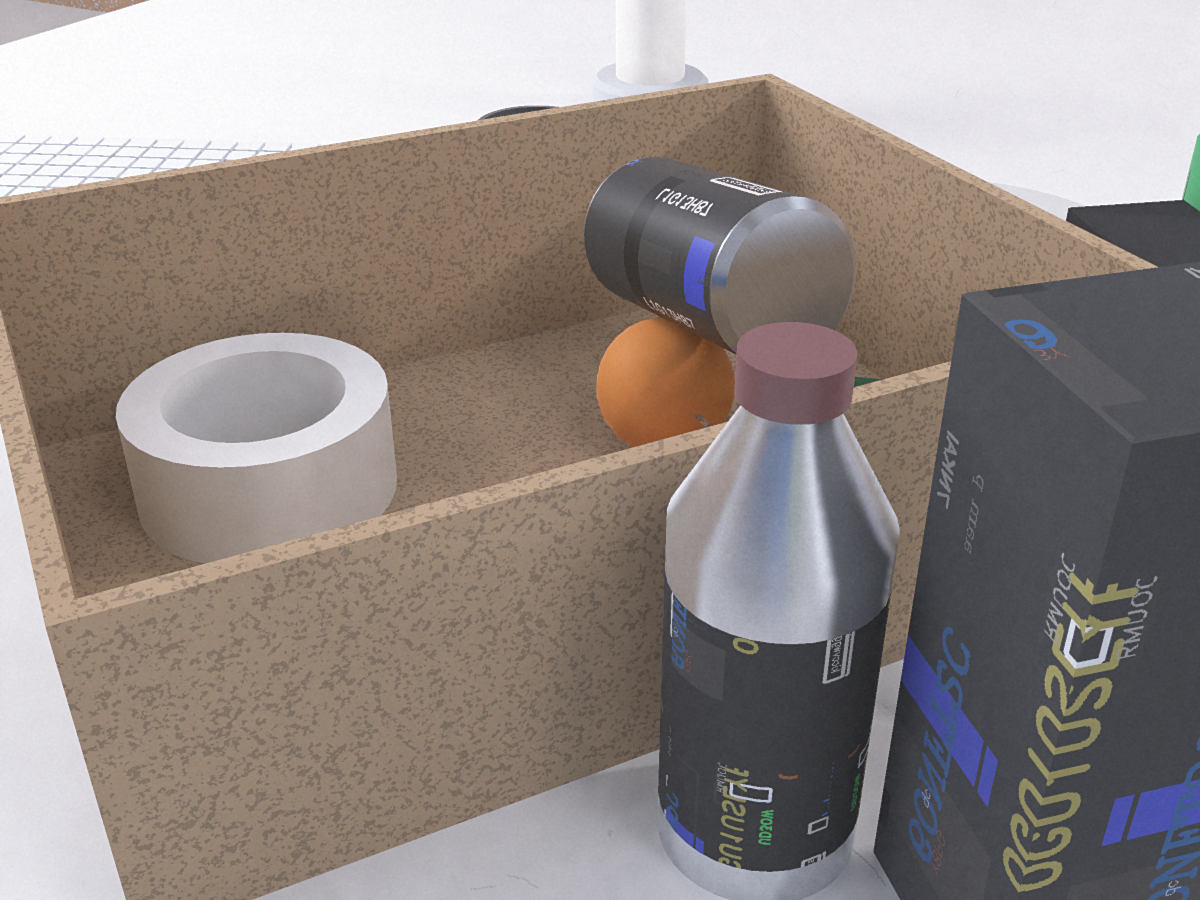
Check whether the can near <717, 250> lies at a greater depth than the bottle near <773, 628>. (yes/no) yes
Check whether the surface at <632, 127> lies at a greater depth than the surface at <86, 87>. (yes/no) no
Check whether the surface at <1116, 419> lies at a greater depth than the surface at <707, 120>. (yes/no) no
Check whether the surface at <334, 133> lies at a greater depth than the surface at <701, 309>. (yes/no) yes
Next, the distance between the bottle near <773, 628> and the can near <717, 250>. 7.7 inches
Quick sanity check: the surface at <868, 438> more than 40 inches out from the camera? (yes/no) no
